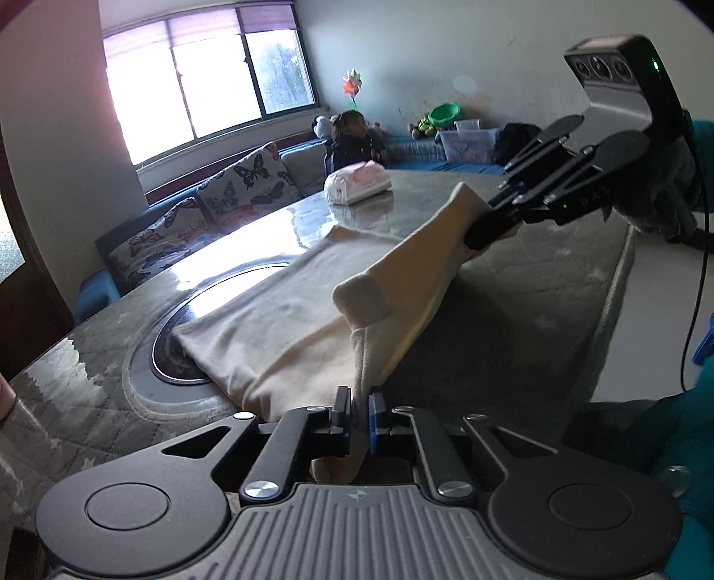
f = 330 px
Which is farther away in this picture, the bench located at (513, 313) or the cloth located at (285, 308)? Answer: the cloth
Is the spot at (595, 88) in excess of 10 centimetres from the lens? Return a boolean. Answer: true
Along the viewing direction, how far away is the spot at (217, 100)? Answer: 234.1 centimetres
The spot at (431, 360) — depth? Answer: 24.7 centimetres
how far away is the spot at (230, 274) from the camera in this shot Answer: 48.8 centimetres
